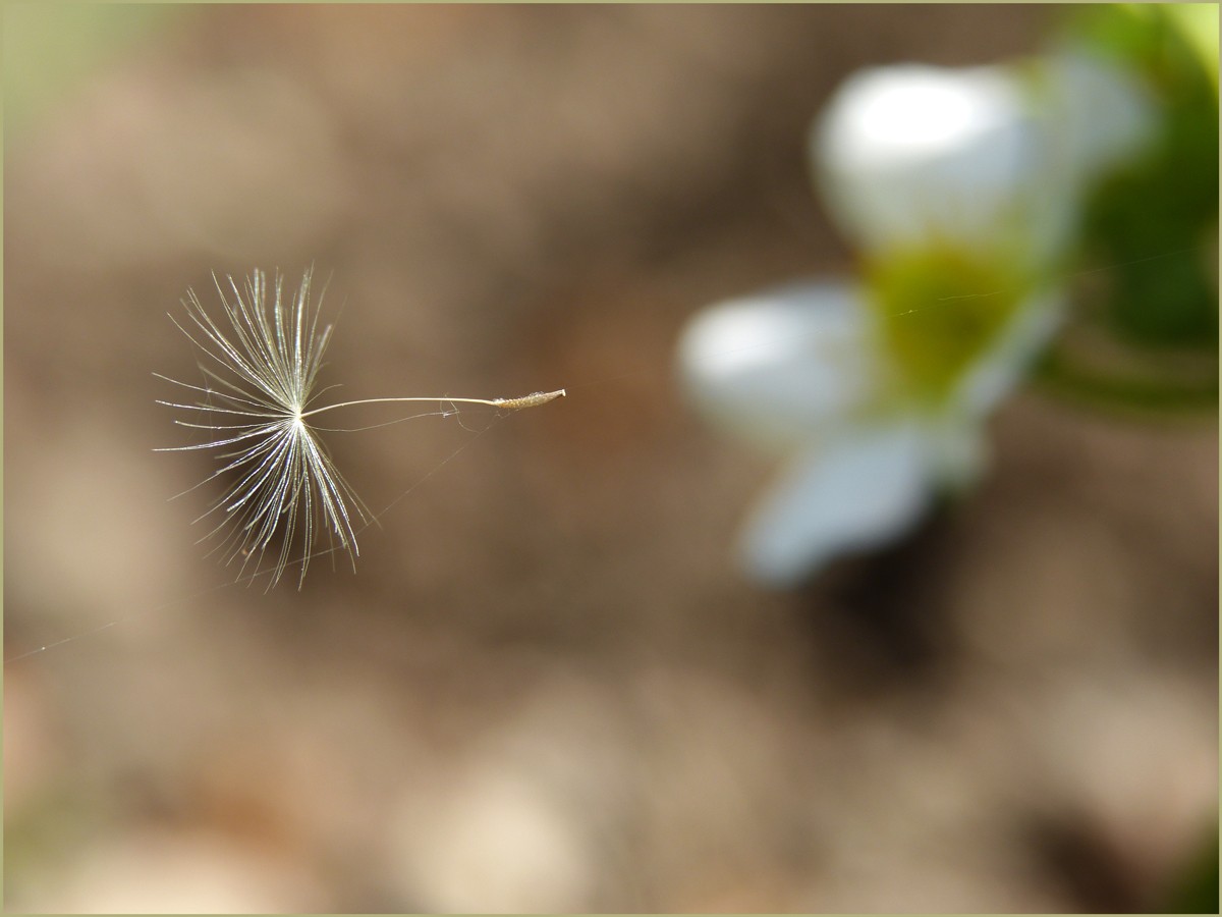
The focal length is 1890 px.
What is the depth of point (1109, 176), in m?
0.07
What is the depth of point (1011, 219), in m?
0.07
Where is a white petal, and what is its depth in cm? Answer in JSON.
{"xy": [925, 153], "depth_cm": 7.4}
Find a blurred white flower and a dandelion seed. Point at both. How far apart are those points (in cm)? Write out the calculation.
Blurred white flower: pixel (912, 304), depth ≈ 7.9 cm
Dandelion seed: pixel (275, 424), depth ≈ 6.5 cm
Gap across the image ≈ 2.5 cm
Depth gap = 7.9 − 6.5 = 1.4 cm
Straight-line distance = √(gap across the image² + depth gap²) = √(2.5² + 1.4²) = 2.9 cm
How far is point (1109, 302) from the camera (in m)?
0.07
